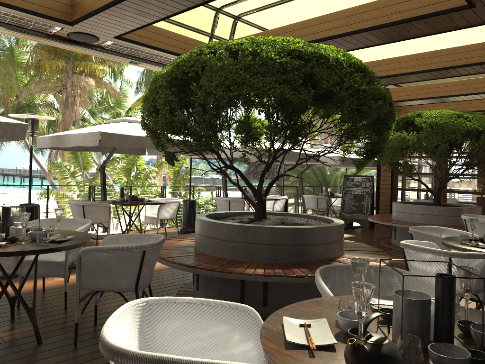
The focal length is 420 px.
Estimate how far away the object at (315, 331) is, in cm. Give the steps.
Opposite edges: (284, 331), (332, 333)
True size ≈ 16.9 cm
Size in the image = √((332 - 284)² + (333 - 331)²) = 48 px
Distance = focal length · true size / size in the image = 420 · 16.9 / 48 = 147.9 cm
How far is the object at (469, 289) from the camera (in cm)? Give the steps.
Opposite edges: (459, 266), (467, 320)
True size ≈ 21.8 cm
Size in the image = √((467 - 459)² + (320 - 266)²) = 55 px
Distance = focal length · true size / size in the image = 420 · 21.8 / 55 = 166.5 cm
